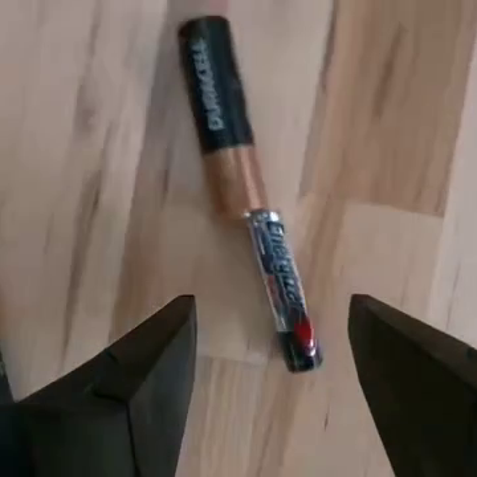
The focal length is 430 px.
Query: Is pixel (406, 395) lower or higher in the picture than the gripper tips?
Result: lower
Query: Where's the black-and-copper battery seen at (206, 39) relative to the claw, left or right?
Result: left
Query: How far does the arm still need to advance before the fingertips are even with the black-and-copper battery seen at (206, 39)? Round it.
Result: 0.02 m
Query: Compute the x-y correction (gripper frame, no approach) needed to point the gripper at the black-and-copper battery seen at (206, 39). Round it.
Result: 0.02 m left, 0.06 m up
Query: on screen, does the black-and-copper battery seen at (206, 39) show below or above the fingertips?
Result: above
